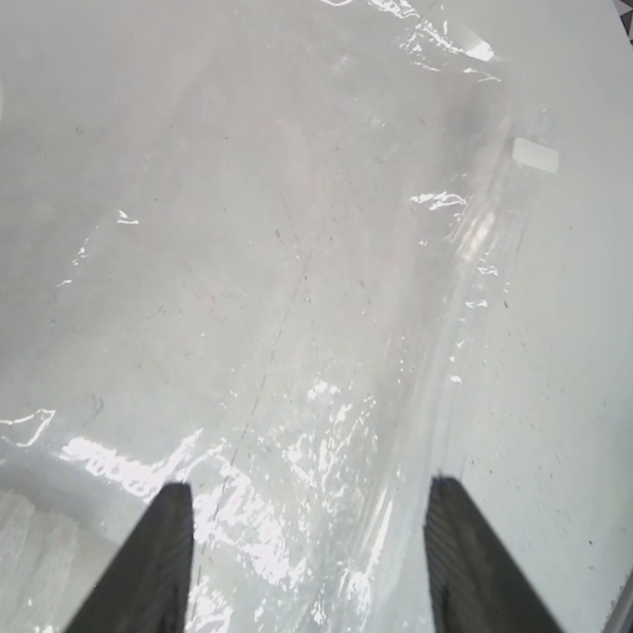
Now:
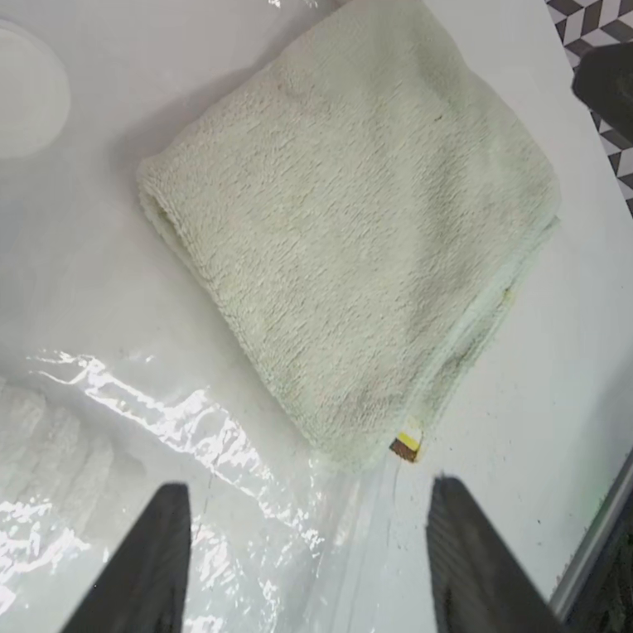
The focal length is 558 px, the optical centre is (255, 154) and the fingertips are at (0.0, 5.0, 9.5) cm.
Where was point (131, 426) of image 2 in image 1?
[108, 490]
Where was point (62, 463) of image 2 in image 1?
[4, 574]
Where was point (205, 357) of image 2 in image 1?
[197, 397]
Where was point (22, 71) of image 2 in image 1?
out of view
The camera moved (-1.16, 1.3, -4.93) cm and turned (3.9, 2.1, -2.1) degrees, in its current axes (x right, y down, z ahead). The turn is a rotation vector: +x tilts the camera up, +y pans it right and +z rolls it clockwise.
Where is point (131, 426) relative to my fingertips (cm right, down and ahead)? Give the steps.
In image 1: (108, 490)
Lens distortion: small
With the camera's turn undone = (108, 490) rotated by (-3.9, -2.1, 2.1) degrees = (65, 542)
Disparity in y = 542 - 426 = 116 px
Pixels from centre = 542 - 154 = 388 px
Depth = (focal length × move down - pixels from centre × move ahead) / disparity = (558 × 1.3 - 388 × (-4.93)) / 116 = (725.4 - (-1912.84)) / 116 = 2638.24 / 116 = 22.7 cm
Right of the camera ≈ -5.1 cm
Down from the camera ≈ 10.4 cm
From the fingertips = (right, down, depth) - fingertips = (-5.1, 10.4, 22.7) - (0.0, 5.0, 9.5) = (-5.1, 5.4, 13.2) cm
Is that point where the fingertips would close? no
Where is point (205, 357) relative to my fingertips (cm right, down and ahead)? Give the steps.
In image 1: (197, 397)
Lens distortion: small
With the camera's turn undone = (197, 397) rotated by (-3.9, -2.1, 2.1) degrees = (164, 442)
Disparity in y = 442 - 357 = 85 px
Pixels from centre = 442 - 154 = 288 px
Depth = (focal length × move down - pixels from centre × move ahead) / disparity = (558 × 1.3 - 288 × (-4.93)) / 85 = (725.4 - (-1419.84)) / 85 = 2145.24 / 85 = 25.2 cm
Right of the camera ≈ -2.3 cm
Down from the camera ≈ 8.6 cm
From the fingertips = (right, down, depth) - fingertips = (-2.3, 8.6, 25.2) - (0.0, 5.0, 9.5) = (-2.3, 3.6, 15.7) cm
Is that point where the fingertips would close? no
